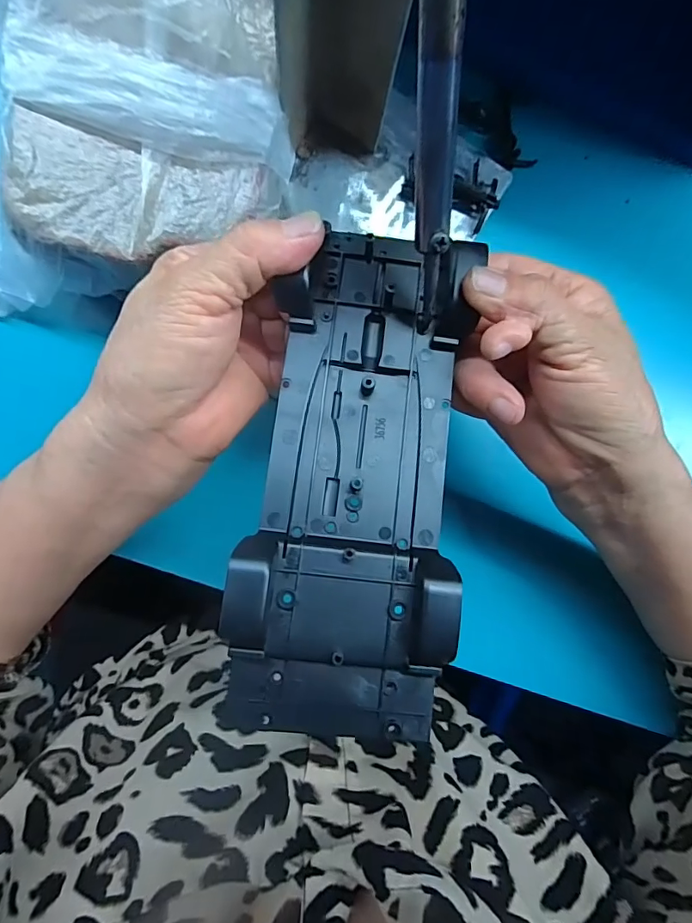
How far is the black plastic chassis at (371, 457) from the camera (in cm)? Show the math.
Endpoints: (368, 234), (329, 738)
Physical span ≈ 18.9 cm
Apparent span = √((368 − 329)² + (738 − 234)²) = 506 px
Focal length ≈ 480 px
Depth = focal length × physical span ÷ apparent span = 480 × 18.9 ÷ 506 = 17.9 cm
